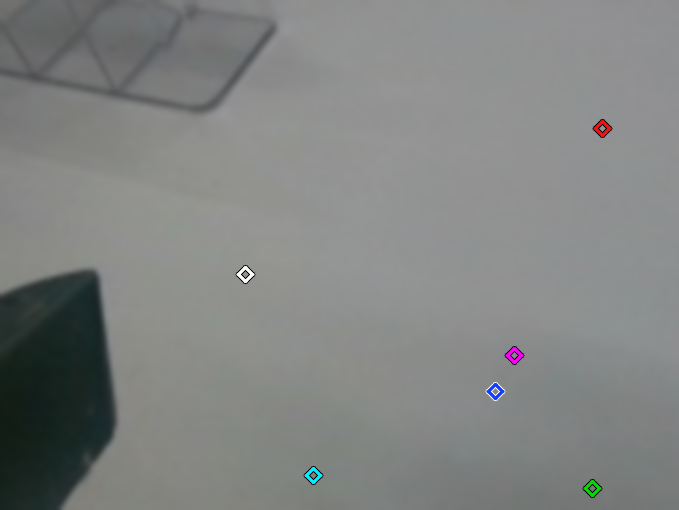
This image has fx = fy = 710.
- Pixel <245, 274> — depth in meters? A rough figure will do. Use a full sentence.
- The distance between the lens and pixel <245, 274> is 0.22 m.
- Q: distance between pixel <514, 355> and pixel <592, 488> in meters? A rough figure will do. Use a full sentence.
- The segment joining pixel <514, 355> and pixel <592, 488> has a length of 0.04 m.
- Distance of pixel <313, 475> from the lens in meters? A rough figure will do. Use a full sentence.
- Along the camera's viewing axis, pixel <313, 475> is 0.17 m out.
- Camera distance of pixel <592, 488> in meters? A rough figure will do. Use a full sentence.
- Relative to the camera, pixel <592, 488> sits at a depth of 0.16 m.
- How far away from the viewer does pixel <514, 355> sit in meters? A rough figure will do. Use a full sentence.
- The range from the camera to pixel <514, 355> is 0.18 m.
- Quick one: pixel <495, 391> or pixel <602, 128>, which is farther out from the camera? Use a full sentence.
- For pixel <602, 128> versus pixel <495, 391>, the deeper object is pixel <602, 128>.
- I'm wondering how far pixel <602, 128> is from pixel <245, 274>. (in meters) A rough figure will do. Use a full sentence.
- Pixel <245, 274> and pixel <602, 128> are 0.13 m apart.
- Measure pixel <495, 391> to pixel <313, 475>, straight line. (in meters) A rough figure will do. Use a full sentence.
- Pixel <313, 475> lies at a distance from pixel <495, 391> of about 0.05 m.
